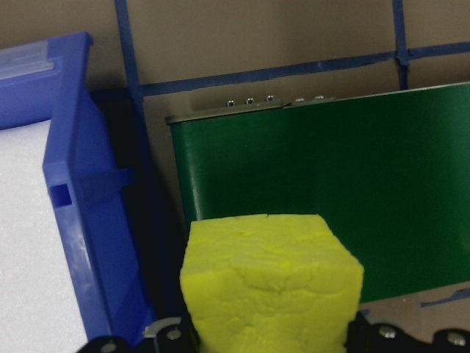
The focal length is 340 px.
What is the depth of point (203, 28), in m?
0.289
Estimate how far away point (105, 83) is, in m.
0.287
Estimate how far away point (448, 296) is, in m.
0.327
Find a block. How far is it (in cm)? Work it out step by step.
Position in the image: (272, 284)
Edge pixels: (181, 283), (361, 283)
Apparent size = 361 - 181 = 180 px
Physical size ≈ 6.1 cm
Depth = focal length × physical size / apparent size = 340 × 6.1 / 180 = 11.5 cm
